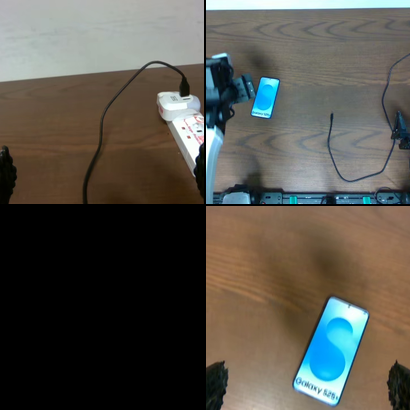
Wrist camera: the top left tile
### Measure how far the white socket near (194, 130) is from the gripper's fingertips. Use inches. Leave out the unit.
10.5

